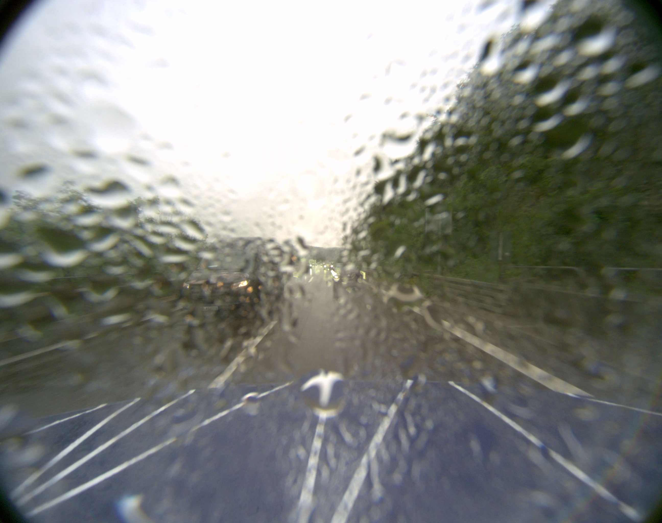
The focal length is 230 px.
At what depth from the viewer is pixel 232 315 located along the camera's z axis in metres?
6.29

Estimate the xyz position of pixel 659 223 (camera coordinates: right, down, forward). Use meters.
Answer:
(10.75, -1.33, 7.65)

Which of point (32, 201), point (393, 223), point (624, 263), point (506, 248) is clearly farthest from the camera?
point (393, 223)

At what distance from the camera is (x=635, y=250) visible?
794 cm

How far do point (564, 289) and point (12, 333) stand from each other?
625 inches

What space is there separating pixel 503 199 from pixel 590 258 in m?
6.35

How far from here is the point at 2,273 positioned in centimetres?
1085

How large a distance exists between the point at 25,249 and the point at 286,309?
38.8 ft

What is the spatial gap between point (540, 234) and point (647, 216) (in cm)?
293

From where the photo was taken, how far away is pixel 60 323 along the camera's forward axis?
19.7 feet

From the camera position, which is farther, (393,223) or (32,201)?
(393,223)

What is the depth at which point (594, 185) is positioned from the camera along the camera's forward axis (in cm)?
969

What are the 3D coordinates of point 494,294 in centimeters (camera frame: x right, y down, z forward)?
(375, 71, 536)

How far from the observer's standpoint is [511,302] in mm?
4927

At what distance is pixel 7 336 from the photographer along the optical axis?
16.5 ft

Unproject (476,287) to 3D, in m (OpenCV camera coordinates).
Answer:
(4.36, 0.70, 7.01)

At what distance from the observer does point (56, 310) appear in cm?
592

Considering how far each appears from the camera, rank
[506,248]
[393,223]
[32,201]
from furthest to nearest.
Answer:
[393,223]
[32,201]
[506,248]

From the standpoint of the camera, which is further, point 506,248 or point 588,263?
point 588,263

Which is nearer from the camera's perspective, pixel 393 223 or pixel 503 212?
pixel 503 212

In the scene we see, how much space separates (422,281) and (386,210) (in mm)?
33366

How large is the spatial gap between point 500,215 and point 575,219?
3.77m

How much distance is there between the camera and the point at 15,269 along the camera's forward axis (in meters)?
11.3
